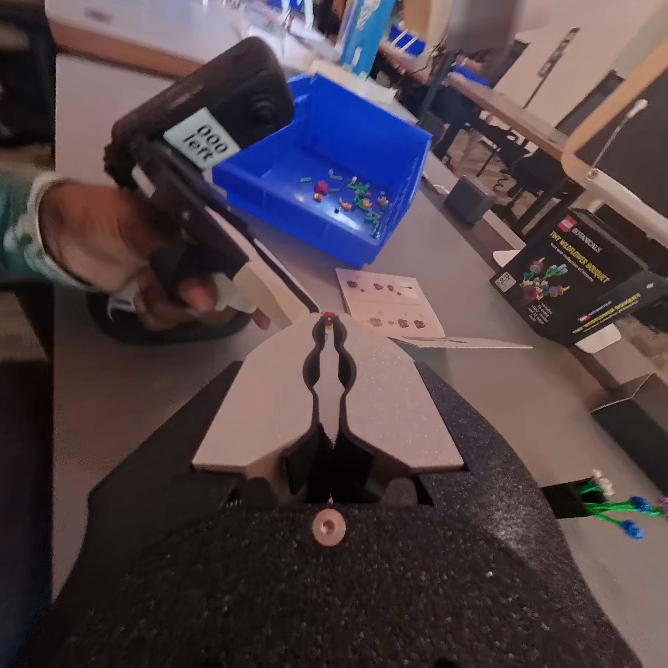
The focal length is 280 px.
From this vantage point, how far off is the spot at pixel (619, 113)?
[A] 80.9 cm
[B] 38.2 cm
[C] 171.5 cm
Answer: B
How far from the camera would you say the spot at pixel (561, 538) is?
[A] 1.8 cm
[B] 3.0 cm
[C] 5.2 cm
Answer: C
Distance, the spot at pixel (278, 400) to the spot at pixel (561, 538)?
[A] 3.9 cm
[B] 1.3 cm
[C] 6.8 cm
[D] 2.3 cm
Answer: C
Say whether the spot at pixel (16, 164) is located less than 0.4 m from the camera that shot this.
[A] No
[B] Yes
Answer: A
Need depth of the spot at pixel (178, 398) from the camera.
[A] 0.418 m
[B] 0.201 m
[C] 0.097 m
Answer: B
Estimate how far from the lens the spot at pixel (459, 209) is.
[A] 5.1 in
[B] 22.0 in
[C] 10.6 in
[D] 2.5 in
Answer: B
